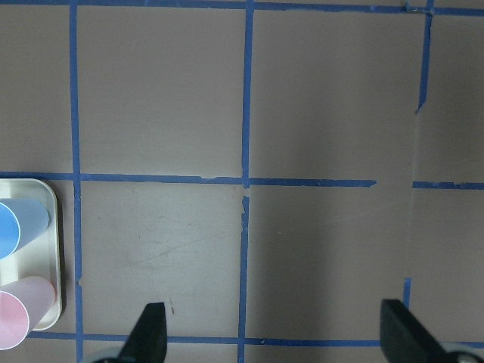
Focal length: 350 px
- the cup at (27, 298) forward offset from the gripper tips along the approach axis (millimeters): 268
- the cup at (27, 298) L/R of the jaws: left
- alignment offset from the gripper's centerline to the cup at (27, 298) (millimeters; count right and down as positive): -289, 120
